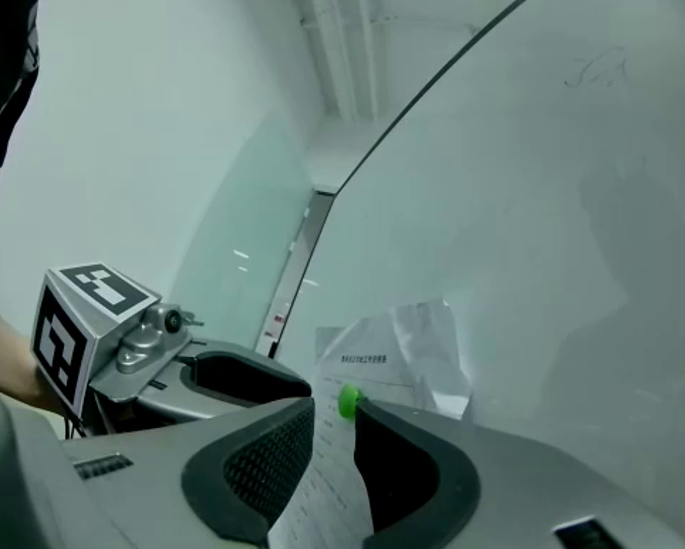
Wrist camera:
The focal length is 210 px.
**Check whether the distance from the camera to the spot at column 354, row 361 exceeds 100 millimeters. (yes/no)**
Yes.

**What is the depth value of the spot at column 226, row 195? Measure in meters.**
1.105

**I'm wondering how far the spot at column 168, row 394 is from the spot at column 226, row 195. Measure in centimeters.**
127.2

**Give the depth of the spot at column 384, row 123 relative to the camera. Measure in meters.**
2.114

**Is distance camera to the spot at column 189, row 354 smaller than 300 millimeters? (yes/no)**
Yes.

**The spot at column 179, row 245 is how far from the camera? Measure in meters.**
1.059

